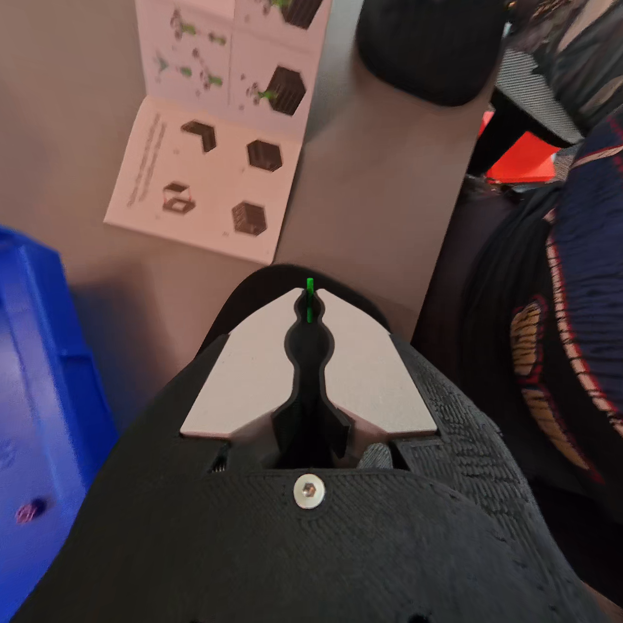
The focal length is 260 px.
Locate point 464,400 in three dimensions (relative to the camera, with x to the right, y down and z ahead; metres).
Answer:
(0.041, 0.024, 0.071)

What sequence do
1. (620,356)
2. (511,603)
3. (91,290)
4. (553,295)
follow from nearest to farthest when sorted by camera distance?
(511,603), (620,356), (553,295), (91,290)

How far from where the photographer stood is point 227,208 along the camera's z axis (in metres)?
0.194

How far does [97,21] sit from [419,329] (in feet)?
1.173

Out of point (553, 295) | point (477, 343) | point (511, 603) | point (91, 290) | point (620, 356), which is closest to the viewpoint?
point (511, 603)

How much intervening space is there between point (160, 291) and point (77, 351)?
0.060 metres

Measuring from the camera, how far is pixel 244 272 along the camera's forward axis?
7.59 inches

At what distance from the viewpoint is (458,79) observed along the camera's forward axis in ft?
0.719

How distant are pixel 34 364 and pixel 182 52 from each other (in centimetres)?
21.3

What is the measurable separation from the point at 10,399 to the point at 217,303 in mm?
135

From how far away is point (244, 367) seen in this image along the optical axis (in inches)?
3.21

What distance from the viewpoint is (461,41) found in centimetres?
22.0

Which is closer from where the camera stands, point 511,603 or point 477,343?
point 511,603

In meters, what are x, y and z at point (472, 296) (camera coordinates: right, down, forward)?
(0.131, -0.013, 0.212)

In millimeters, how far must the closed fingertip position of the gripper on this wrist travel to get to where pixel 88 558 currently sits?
118

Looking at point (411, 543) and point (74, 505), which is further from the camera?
point (74, 505)

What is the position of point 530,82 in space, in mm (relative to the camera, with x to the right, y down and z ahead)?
(278, -292, 333)

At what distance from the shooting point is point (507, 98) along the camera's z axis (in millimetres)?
324

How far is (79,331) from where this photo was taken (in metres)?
0.153

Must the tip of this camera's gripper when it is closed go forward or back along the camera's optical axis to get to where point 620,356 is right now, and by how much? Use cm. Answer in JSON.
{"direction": "back", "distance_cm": 3.2}

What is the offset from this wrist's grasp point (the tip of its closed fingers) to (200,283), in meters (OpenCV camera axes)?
(-0.079, -0.010, 0.044)

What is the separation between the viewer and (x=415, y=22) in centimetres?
21.5

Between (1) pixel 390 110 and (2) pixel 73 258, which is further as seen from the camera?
(1) pixel 390 110

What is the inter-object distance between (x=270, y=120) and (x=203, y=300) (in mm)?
145

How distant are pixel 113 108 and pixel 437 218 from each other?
0.864 feet

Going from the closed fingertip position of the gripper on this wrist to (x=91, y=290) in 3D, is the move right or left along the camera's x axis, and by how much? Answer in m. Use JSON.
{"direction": "left", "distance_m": 0.149}

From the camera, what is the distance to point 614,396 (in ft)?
0.365
